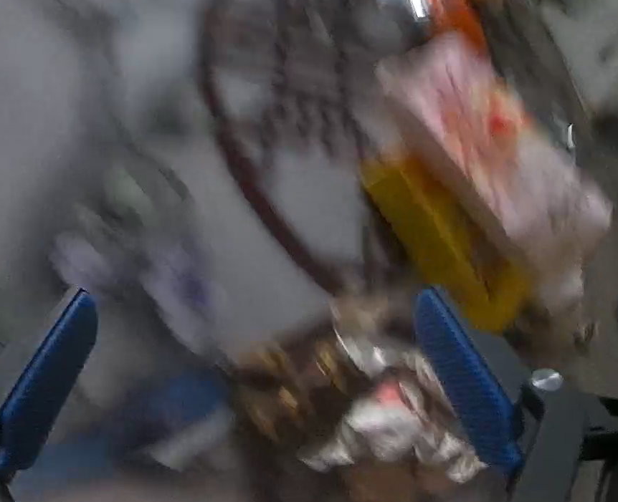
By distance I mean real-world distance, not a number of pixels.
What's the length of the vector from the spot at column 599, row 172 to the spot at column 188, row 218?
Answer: 51.1 cm.
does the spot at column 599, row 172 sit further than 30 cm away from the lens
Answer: Yes.
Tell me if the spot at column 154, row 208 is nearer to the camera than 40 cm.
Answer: Yes.
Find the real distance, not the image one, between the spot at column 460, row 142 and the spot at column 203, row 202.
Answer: 15.0 cm.
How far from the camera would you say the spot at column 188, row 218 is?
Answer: 23.2 cm.
